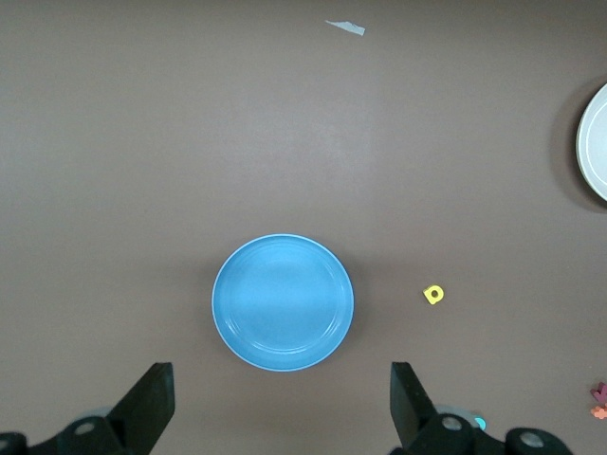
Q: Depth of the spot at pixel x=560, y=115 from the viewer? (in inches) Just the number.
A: 20.3
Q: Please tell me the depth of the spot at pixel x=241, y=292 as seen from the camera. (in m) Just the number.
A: 0.533
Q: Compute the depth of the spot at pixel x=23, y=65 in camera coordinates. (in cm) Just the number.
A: 50.4
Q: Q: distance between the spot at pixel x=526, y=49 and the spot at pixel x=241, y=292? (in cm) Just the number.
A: 52.7
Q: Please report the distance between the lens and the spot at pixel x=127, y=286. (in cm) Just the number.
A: 53.7
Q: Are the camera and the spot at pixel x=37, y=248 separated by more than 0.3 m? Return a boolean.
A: true
